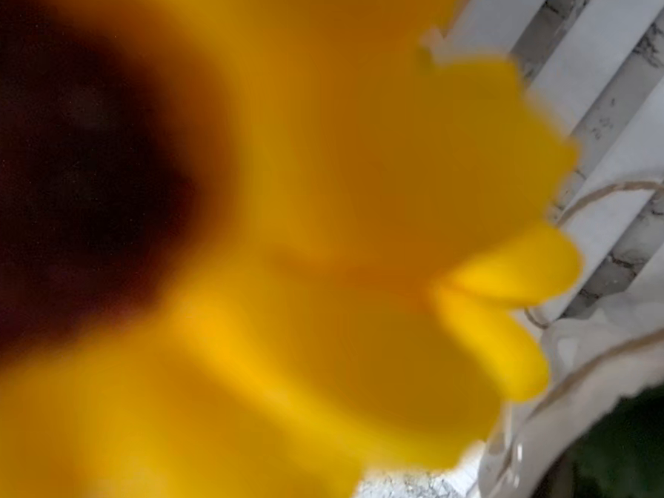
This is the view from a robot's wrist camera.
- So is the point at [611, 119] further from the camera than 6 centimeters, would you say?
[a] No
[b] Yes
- b
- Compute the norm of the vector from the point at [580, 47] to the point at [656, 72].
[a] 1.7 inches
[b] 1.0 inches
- b
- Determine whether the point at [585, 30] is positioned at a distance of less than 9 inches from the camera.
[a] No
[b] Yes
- b
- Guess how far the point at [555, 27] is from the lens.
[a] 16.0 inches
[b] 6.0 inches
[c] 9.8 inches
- b
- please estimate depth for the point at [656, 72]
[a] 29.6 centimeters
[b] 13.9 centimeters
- b
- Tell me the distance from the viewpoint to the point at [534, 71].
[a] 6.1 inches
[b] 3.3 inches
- a
